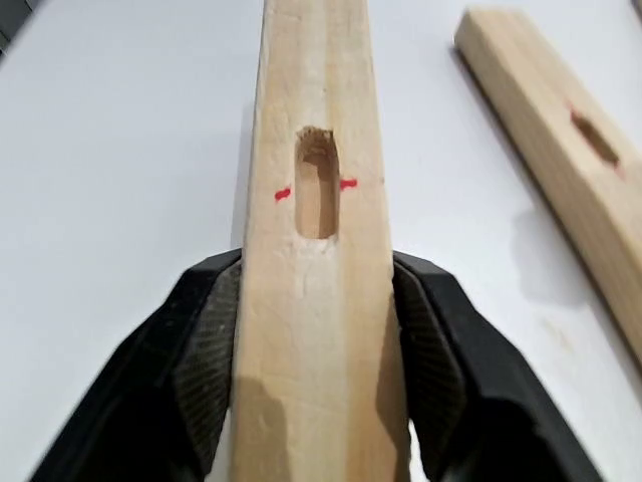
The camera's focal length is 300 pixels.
From the viewpoint of this photo, point x=254, y=294 is eight centimetres away.
Point x=598, y=143 sits deeper in the scene than point x=305, y=153, by four centimetres.
When the slotted leg at x=318, y=121 and point x=243, y=341 are compared by camera distance, the farther is the slotted leg at x=318, y=121.
Comparing point x=255, y=403 and point x=557, y=138, the more distant object is point x=557, y=138.
The camera sees point x=240, y=314 at a depth of eight centimetres.
